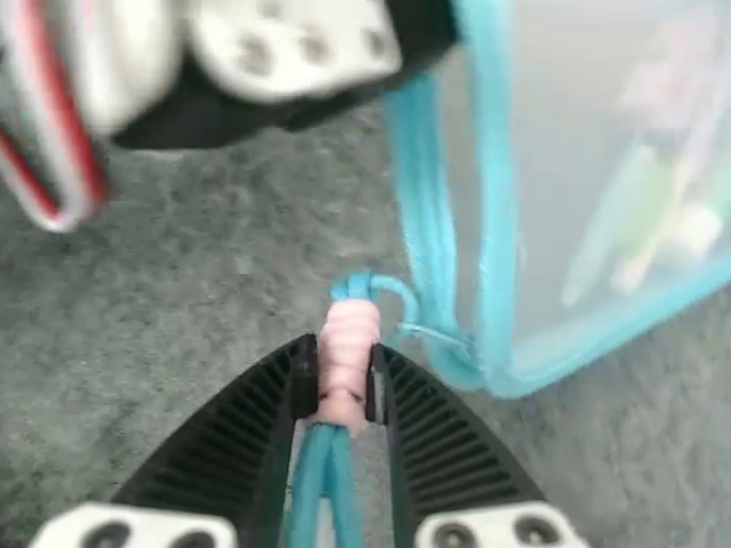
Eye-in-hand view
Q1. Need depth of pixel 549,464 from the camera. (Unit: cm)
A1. 23.9

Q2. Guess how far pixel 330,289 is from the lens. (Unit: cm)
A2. 21.5

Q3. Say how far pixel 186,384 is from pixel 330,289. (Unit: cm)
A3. 6.8

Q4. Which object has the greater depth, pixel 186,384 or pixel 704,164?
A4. pixel 704,164

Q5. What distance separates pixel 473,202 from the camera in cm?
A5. 22.4

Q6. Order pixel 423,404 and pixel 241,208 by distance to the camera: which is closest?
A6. pixel 423,404

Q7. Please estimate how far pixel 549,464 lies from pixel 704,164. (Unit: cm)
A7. 15.9

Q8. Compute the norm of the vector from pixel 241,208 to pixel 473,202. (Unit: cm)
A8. 9.8

